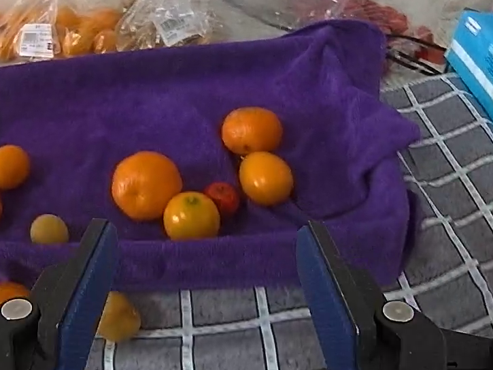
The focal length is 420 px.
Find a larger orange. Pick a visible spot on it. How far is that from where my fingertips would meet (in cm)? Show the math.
Where the fingertips would meet: pixel (211, 238), depth ≈ 12.9 cm
Larger orange: pixel (148, 180), depth ≈ 24.2 cm
Forward = object depth - fingertip depth = 24.2 - 12.9 = 11.3 cm
Right of the fingertips ≈ -3.6 cm
Down from the fingertips ≈ -0.3 cm
Distance = √(forward² + right² + down²) = √(11.3² + (-3.6)² + (-0.3)²) = 11.9 cm
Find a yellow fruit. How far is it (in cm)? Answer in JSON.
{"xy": [122, 321], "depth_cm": 19.5}
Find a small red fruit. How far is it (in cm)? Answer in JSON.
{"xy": [224, 195], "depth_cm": 25.1}
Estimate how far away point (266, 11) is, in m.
0.385
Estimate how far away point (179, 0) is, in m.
0.379
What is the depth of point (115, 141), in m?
0.320
